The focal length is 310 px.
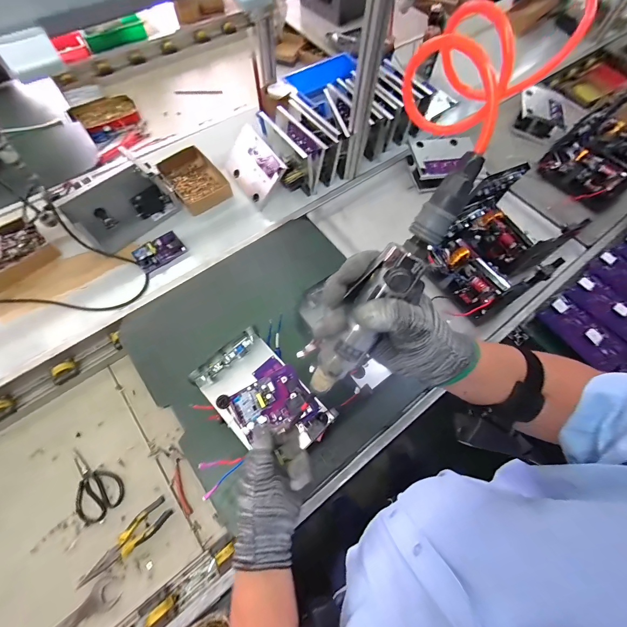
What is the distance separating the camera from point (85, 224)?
2.565 feet

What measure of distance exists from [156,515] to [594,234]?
1.397 m

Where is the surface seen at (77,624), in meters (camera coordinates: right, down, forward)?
(-0.458, 0.603, 0.602)

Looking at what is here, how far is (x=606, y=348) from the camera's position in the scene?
0.767 m

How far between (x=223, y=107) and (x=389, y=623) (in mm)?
1484

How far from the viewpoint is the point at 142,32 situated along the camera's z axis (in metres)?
1.272

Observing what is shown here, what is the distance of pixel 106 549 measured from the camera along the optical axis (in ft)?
2.094

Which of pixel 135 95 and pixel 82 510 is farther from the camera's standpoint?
pixel 135 95

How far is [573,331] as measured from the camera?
0.785m

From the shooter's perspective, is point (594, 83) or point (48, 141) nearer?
point (48, 141)

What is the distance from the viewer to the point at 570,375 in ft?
1.128

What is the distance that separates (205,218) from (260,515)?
842mm

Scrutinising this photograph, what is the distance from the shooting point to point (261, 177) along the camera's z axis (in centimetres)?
92.2

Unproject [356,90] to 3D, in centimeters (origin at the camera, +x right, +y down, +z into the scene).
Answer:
(10.7, -55.1, 76.7)

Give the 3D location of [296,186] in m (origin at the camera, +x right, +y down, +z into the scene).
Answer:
(-0.053, -0.398, 0.973)

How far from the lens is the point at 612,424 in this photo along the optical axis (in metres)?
0.299

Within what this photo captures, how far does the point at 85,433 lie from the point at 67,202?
55.4cm

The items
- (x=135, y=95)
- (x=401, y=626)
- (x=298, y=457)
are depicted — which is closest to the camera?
(x=401, y=626)

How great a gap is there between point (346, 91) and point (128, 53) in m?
1.000

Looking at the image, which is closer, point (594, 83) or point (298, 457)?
point (298, 457)

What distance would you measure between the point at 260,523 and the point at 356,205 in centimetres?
85.4

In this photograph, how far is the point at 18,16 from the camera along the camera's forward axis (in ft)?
1.306

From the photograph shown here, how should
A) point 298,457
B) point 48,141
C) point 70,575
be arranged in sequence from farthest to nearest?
point 48,141
point 70,575
point 298,457
